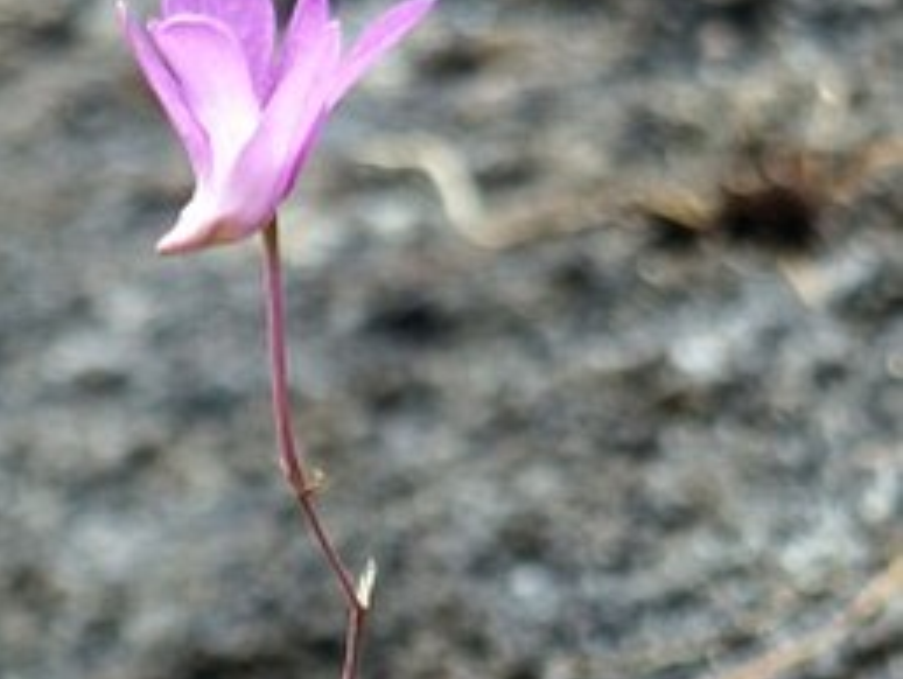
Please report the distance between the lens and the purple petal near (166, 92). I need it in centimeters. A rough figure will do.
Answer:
Depth: 36 cm.
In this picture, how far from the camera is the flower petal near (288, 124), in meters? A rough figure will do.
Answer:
Depth: 0.36 m.
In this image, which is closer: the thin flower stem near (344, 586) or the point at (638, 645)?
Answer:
It's the thin flower stem near (344, 586).
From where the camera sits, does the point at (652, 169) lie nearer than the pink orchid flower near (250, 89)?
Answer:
nope
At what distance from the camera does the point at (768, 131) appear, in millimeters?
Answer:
The point at (768, 131) sits about 575 mm away.
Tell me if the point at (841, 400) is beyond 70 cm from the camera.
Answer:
nope
